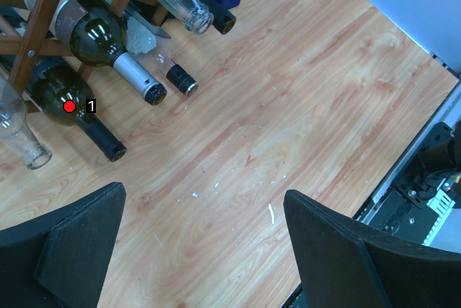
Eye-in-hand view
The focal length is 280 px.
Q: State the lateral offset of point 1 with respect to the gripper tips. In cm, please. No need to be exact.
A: 19cm to the left
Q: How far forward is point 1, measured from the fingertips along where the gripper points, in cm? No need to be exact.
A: approx. 21cm
